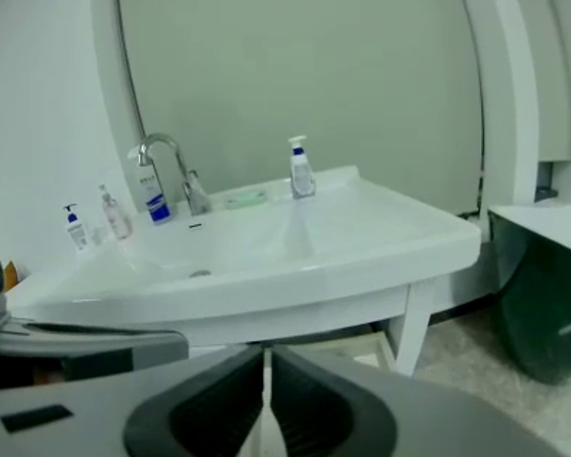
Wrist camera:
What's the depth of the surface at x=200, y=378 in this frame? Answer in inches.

Approximately 2.6 in.

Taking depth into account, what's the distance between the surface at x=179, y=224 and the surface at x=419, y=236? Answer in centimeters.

Approximately 58.8 cm.

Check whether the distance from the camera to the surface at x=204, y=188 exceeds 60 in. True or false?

False.

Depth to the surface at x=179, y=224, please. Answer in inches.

Approximately 23.5 in.

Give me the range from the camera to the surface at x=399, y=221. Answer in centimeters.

Approximately 31.3 cm.

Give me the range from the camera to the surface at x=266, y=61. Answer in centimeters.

Approximately 69.5 cm.

